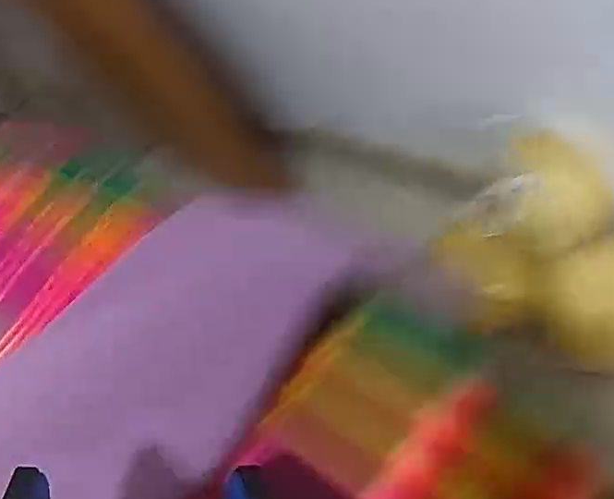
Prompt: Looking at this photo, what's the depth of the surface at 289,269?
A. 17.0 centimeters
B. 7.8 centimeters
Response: A

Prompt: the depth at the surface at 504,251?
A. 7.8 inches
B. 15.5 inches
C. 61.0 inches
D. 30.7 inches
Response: D

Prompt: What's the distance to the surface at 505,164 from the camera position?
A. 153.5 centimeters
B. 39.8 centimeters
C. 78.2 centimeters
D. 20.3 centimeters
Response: C

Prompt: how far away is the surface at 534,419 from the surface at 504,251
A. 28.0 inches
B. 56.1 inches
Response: A

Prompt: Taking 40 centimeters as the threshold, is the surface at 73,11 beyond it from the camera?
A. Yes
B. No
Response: A

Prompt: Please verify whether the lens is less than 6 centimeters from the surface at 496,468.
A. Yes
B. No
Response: B

